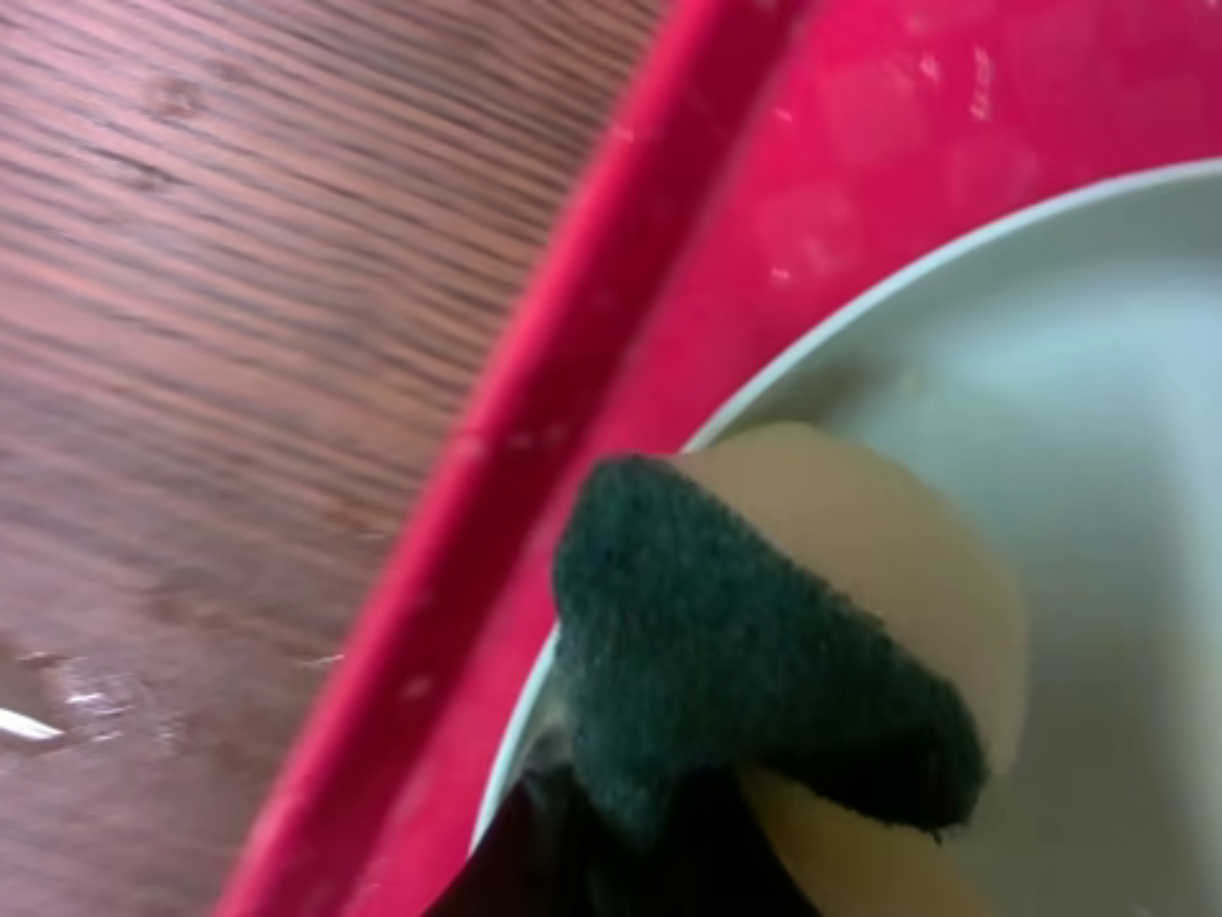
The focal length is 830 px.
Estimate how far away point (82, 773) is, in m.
0.104
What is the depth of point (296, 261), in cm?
10.1
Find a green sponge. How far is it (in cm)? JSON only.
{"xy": [726, 666], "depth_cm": 7.7}
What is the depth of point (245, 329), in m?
0.101
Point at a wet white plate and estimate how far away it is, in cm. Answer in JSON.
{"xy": [1146, 368], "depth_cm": 10.7}
